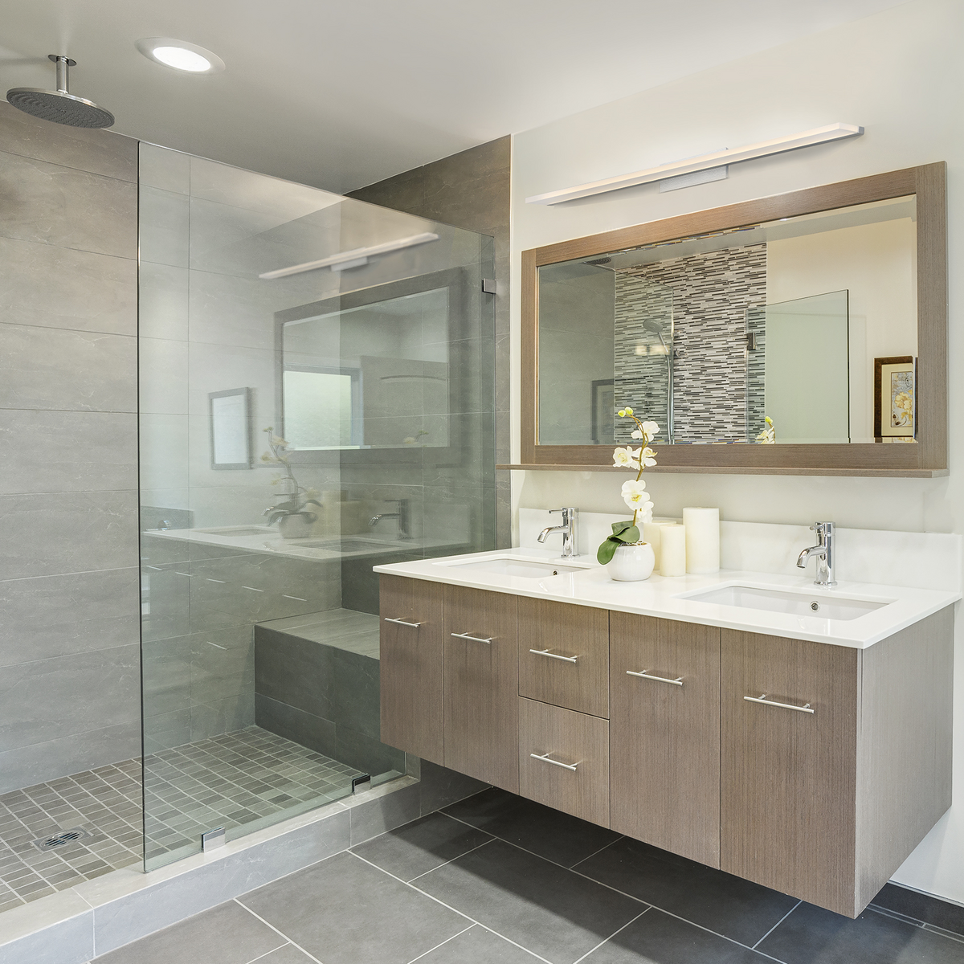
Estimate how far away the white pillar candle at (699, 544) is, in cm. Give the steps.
Edges: (701, 507), (701, 573)
True size ≈ 18.6 cm
Size in the image = 573 − 507 = 66 px
Focal length ≈ 770 px
Depth = focal length × true size / size in the image = 770 × 18.6 / 66 = 217.0 cm
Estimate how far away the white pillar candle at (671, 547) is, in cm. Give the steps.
Edges: (673, 524), (673, 576)
True size ≈ 14.4 cm
Size in the image = 576 − 524 = 52 px
Depth = focal length × true size / size in the image = 770 × 14.4 / 52 = 213.2 cm
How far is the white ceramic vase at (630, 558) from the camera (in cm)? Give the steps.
Edges: (606, 564), (654, 564)
True size ≈ 12.7 cm
Size in the image = 654 − 606 = 48 px
Depth = focal length × true size / size in the image = 770 × 12.7 / 48 = 203.7 cm
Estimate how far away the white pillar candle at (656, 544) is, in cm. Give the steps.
Edges: (673, 520), (654, 569)
True size ≈ 15.2 cm
Size in the image = √((673 − 654)² + (569 − 520)²) = 53 px
Depth = focal length × true size / size in the image = 770 × 15.2 / 53 = 220.8 cm
